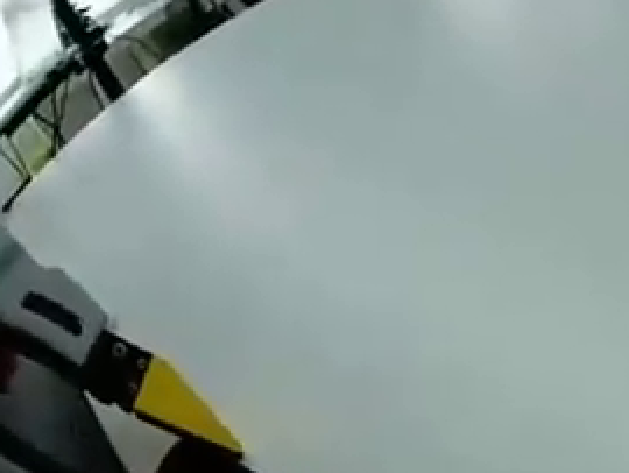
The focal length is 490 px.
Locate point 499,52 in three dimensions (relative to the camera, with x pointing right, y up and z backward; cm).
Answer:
(12.5, 14.8, -34.1)

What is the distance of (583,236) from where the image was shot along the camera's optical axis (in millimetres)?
187

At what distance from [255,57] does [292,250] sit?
1.232ft

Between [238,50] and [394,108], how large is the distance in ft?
1.20

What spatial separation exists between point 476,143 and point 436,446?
0.17 meters

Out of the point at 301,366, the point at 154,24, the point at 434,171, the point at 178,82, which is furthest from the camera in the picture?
the point at 154,24

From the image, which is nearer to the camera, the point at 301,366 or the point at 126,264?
the point at 301,366

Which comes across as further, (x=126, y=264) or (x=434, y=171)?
(x=126, y=264)

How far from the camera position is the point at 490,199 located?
22.4 cm

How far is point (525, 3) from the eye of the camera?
411 mm

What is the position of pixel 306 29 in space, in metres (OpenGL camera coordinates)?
(-0.027, 0.251, -0.561)

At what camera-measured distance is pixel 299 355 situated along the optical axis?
0.20 metres

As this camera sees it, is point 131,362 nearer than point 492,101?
Yes

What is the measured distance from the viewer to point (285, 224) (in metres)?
0.28

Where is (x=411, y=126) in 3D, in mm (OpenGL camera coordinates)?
(55, 69, -298)

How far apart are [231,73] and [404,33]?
204 mm

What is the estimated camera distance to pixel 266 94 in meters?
0.44

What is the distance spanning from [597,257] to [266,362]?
147mm

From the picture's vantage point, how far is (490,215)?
0.22m

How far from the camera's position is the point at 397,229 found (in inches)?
9.20

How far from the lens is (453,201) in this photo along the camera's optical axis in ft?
0.76

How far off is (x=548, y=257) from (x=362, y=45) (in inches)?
12.78

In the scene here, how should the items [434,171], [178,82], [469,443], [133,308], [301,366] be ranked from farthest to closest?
1. [178,82]
2. [133,308]
3. [434,171]
4. [301,366]
5. [469,443]
